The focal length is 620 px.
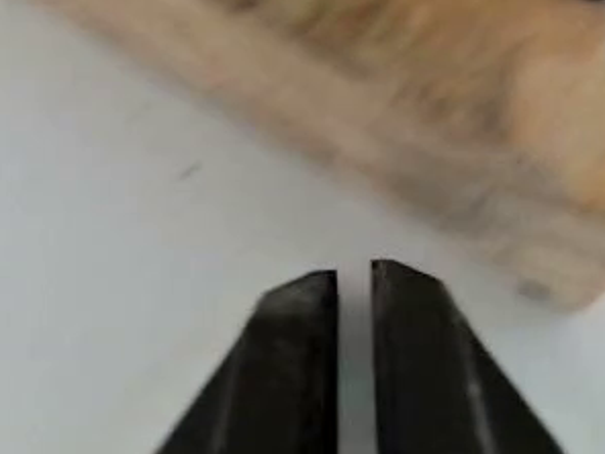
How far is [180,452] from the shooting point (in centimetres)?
6.0

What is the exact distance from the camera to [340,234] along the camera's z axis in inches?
3.97

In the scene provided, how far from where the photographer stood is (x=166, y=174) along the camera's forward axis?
105 mm

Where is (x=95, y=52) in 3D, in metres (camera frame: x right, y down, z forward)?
(-0.037, -0.031, 0.114)

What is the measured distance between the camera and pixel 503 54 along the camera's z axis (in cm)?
8.4

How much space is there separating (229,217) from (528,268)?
48mm

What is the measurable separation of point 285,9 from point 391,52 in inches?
0.68

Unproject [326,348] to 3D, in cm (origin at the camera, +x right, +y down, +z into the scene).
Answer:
(0.3, 1.4, 7.2)

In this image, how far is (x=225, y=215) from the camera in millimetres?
102

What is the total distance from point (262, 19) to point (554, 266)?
2.22 inches

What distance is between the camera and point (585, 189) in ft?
0.260

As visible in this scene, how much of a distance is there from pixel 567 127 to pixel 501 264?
26mm

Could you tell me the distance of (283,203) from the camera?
0.339ft

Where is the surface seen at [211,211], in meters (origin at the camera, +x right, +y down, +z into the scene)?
(-0.015, -0.002, 0.103)

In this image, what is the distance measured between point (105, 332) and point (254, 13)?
0.052 meters

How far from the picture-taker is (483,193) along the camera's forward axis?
0.087m

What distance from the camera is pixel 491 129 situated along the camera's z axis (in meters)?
0.080
